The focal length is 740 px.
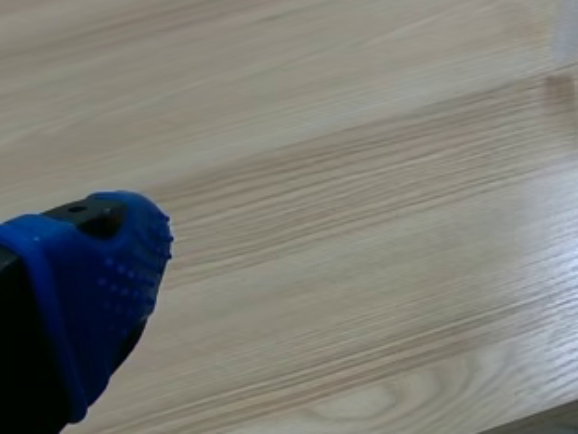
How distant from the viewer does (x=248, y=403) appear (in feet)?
1.081

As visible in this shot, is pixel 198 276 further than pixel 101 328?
Yes

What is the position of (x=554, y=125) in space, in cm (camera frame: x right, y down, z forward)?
(14.8, -5.1, 39.2)

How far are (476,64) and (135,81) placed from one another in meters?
0.229

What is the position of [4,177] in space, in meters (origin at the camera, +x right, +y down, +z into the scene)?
(-0.171, -0.024, 0.474)

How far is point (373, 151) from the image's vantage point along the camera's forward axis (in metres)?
0.413

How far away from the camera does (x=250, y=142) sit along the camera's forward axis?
44.2cm

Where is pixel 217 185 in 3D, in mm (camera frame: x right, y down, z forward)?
(-39, -18, 424)

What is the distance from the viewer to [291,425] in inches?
12.46

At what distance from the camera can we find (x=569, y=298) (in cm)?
32.0

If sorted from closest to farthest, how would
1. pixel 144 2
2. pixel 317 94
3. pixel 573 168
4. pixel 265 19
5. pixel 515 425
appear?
1. pixel 515 425
2. pixel 573 168
3. pixel 317 94
4. pixel 265 19
5. pixel 144 2

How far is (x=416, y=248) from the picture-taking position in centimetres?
36.0

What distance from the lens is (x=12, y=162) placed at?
48.2 cm

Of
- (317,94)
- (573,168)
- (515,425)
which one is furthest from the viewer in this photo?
(317,94)

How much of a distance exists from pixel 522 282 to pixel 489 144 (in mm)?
94

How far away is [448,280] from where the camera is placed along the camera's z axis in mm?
344

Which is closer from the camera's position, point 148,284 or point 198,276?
point 148,284

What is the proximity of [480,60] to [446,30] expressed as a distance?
4.0 cm

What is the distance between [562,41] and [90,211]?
0.377 m

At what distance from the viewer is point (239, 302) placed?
1.202 ft

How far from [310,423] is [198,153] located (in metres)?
0.192

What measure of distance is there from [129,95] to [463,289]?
272mm

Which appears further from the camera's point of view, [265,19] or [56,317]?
[265,19]
